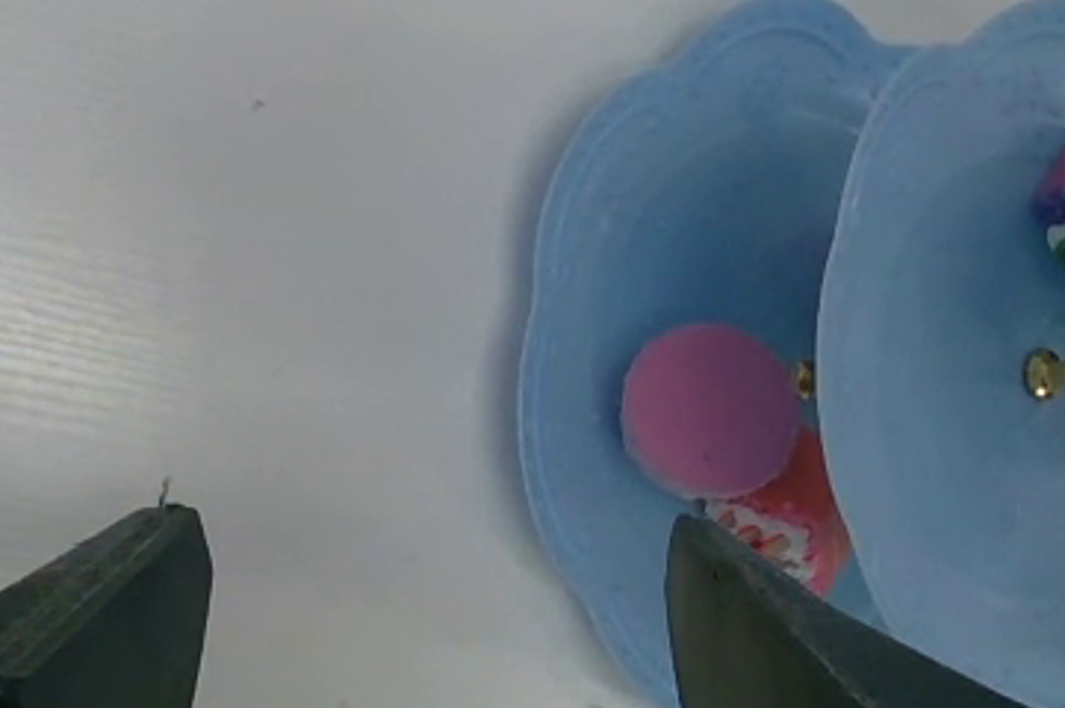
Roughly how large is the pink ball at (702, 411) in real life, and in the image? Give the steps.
Real size ≈ 5.5 cm
Edge pixels: (623, 411), (798, 411)
Apparent size = 798 - 623 = 175 px
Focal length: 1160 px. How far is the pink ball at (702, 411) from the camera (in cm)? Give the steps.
Distance = focal length * real size / apparent size = 1160 * 5.5 / 175 = 36.5 cm
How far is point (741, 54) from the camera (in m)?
0.39
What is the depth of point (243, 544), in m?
0.33
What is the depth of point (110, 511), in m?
0.31
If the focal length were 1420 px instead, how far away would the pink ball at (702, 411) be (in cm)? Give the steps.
Distance = focal length * real size / apparent size = 1420 * 5.5 / 175 = 44.6 cm
